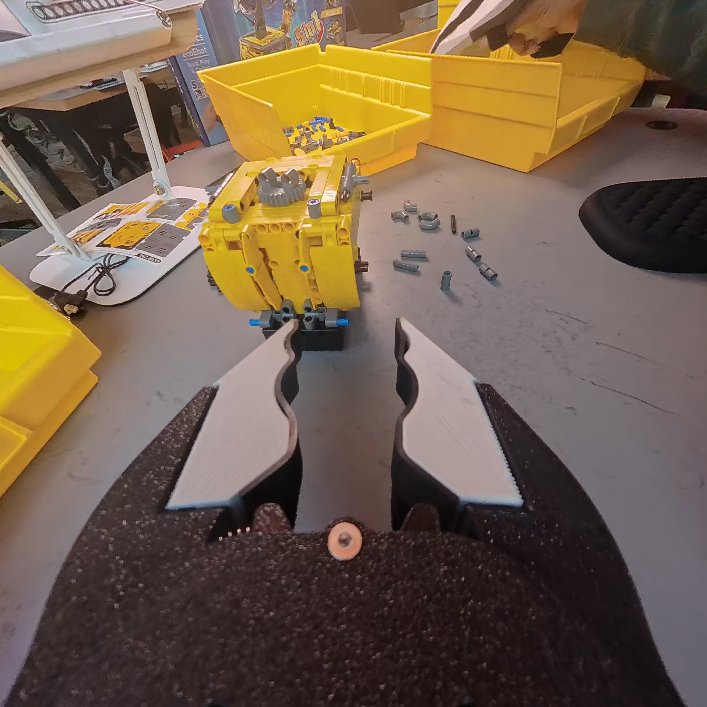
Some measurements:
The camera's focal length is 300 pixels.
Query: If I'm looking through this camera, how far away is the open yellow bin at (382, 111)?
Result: about 438 millimeters
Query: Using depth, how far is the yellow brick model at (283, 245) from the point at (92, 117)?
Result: about 1997 millimeters
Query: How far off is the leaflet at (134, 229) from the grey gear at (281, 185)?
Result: about 276 millimeters
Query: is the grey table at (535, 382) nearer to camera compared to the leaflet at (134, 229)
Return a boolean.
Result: true
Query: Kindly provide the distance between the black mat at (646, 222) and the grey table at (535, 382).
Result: about 198 millimeters
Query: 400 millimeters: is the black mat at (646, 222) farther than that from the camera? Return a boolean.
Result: false
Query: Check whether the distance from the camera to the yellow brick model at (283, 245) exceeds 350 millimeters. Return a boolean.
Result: false
